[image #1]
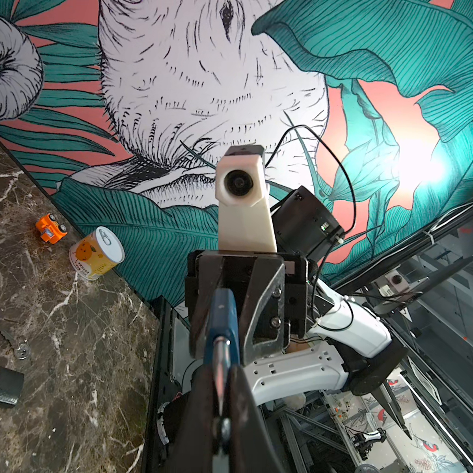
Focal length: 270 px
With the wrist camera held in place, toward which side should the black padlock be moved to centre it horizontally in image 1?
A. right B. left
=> A
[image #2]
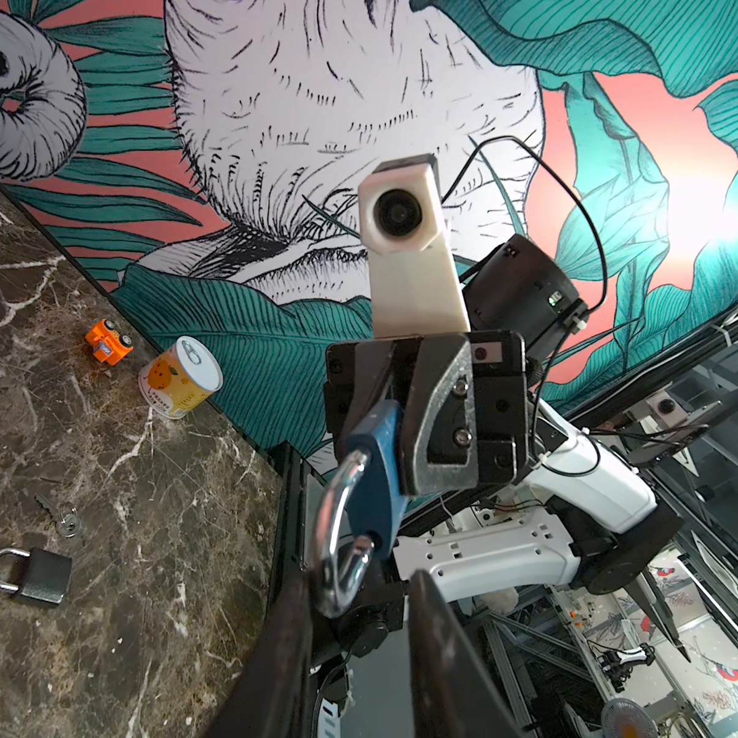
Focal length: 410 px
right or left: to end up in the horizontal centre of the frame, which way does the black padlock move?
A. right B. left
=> A
